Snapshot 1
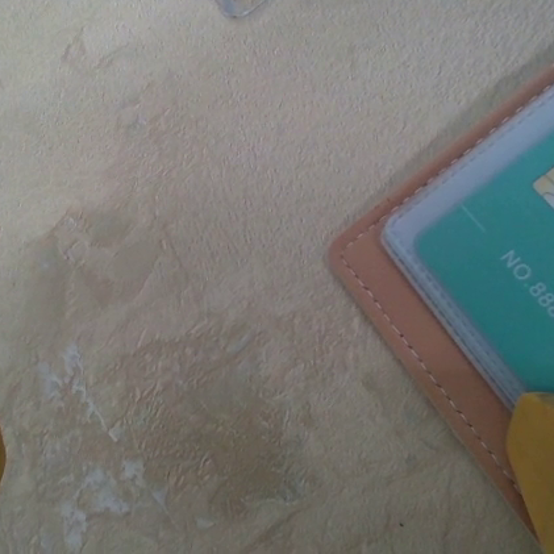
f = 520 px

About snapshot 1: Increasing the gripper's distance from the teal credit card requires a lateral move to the left.
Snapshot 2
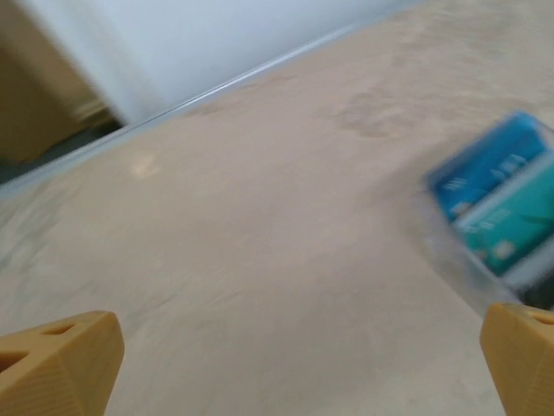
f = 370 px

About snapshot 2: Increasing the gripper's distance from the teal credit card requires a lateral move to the left.
